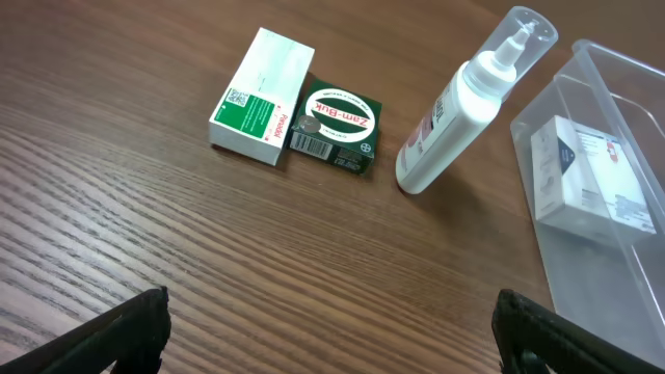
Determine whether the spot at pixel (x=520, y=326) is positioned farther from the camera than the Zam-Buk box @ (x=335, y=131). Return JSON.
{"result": false}

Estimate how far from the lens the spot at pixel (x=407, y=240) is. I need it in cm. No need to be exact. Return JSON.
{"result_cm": 25}

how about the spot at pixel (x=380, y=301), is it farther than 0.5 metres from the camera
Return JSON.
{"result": false}

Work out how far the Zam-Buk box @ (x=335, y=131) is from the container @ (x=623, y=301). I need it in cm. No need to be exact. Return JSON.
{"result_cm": 21}

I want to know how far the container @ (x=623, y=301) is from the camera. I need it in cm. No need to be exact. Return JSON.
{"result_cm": 20}

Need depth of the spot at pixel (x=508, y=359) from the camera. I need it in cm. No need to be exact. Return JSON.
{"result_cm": 9}

